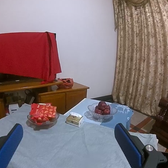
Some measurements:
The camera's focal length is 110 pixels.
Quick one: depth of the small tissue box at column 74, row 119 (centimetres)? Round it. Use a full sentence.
The distance between the lens and the small tissue box at column 74, row 119 is 87 centimetres.
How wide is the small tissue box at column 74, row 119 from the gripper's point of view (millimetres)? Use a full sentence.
The small tissue box at column 74, row 119 is roughly 133 millimetres across.
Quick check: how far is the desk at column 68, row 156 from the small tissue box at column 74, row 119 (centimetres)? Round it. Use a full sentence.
The small tissue box at column 74, row 119 lies at a distance from the desk at column 68, row 156 of about 35 centimetres.
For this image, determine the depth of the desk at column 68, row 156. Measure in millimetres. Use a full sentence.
The desk at column 68, row 156 sits 559 millimetres from the camera.
